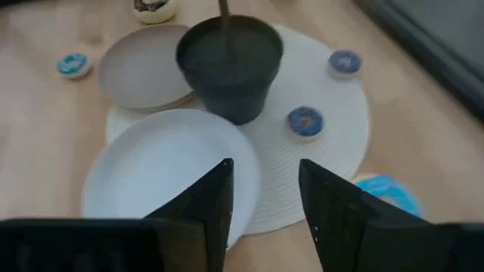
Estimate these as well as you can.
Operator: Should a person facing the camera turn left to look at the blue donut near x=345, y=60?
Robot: Yes
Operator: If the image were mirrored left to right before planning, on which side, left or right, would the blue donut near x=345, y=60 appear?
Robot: Left
